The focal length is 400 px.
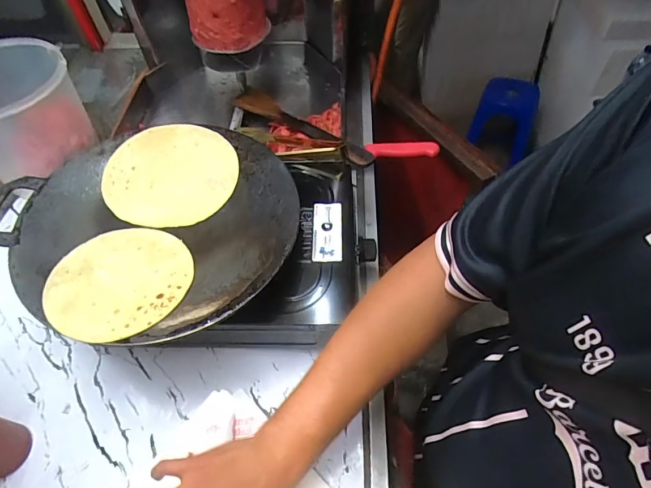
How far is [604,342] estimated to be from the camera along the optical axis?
22.1 centimetres

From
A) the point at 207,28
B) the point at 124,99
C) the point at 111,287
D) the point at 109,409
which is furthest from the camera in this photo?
the point at 124,99

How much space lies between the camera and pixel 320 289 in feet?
1.585

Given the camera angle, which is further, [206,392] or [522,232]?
[206,392]

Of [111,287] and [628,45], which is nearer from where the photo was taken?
[111,287]

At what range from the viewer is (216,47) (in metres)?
0.667

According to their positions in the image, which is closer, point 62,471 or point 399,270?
point 399,270

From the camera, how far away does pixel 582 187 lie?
260 millimetres

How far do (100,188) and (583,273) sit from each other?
0.553 metres

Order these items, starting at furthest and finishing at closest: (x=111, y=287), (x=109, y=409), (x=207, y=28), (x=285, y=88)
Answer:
1. (x=285, y=88)
2. (x=207, y=28)
3. (x=109, y=409)
4. (x=111, y=287)

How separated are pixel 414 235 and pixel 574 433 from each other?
68.0cm

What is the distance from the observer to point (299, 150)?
63.0cm

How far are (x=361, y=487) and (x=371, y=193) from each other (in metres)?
0.441

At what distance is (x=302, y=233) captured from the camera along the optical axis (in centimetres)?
53.4

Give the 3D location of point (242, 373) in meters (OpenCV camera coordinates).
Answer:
(-0.109, 0.171, 0.521)

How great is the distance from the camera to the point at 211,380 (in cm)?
51.6

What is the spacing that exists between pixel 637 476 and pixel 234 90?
2.639 ft

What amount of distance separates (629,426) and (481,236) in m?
0.170

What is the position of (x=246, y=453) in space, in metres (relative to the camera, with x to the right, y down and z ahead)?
(-0.075, 0.197, 0.371)

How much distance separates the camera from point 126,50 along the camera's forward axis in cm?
102.5

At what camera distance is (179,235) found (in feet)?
1.618

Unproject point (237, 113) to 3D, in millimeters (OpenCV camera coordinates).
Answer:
(-167, -247, 749)

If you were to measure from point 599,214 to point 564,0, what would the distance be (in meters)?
2.204
